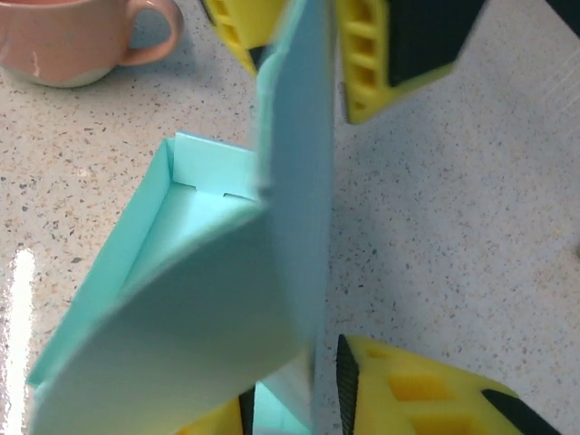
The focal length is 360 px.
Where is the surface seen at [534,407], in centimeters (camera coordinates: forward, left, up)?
(22.7, -15.7, -12.0)

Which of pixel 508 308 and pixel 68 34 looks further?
pixel 508 308

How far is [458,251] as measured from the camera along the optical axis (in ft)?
0.898

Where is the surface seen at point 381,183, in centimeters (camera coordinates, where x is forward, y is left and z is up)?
(28.9, -7.4, 3.1)

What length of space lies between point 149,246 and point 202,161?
6.3 cm

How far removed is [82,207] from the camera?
222 mm

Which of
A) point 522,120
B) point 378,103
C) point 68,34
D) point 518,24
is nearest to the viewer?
point 378,103

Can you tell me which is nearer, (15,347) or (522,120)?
(15,347)

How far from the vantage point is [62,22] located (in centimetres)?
20.2

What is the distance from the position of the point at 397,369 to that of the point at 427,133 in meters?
0.304

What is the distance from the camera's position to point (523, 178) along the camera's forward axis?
1.090 feet

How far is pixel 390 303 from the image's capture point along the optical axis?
23.9cm

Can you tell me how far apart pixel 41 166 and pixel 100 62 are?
0.081 meters

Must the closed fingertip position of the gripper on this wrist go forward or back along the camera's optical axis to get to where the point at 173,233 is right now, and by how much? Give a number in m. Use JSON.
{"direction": "forward", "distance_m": 0.131}

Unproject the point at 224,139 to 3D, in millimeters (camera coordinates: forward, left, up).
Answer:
(274, 52, 63)

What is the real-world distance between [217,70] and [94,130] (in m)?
0.116

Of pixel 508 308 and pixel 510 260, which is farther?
pixel 510 260

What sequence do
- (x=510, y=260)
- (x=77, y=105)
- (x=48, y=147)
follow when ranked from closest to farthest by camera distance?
(x=48, y=147) < (x=77, y=105) < (x=510, y=260)

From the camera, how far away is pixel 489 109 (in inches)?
14.73

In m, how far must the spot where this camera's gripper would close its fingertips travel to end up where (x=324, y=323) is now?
0.134

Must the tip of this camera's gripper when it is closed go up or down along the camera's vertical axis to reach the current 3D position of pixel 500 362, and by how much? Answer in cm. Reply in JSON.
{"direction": "down", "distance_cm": 6.0}

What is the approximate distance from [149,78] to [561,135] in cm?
42.0

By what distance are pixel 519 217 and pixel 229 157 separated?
255mm

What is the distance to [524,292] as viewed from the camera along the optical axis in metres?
0.269

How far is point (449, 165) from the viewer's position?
0.318 meters

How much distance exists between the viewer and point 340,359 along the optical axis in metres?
0.088

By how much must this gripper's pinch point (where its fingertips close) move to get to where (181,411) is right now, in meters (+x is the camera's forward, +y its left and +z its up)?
(-0.036, 0.019, 0.004)
